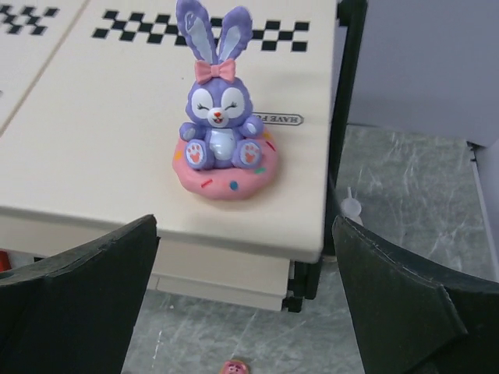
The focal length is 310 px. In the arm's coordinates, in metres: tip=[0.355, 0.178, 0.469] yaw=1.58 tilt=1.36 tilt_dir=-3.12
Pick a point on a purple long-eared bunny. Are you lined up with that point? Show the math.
Purple long-eared bunny: pixel (222, 130)
Where the gripper would land, going straight down: (249, 240)
Offset right in the image ≈ -0.014 m
Offset up in the image ≈ 0.054 m
Image right, in the arm's axes = (cos(yaw), sin(yaw)) = (cos(1.58), sin(1.58)) = (-0.009, 1.000)
Image up, in the arm's axes = (-sin(yaw), cos(yaw)) = (-1.000, -0.009)
Move = offset right · image right + offset up · image up = -0.014 · (-0.009, 1.000) + 0.054 · (-1.000, -0.009) = (-0.054, -0.014) m
Goal = tip + move = (0.355, 0.178) + (-0.054, -0.014) = (0.301, 0.164) m
Length of the move = √((-0.054)² + (-0.014)²) = 0.056 m
Lined up (within 0.02 m)? 0.056 ≥ 0.02, so no
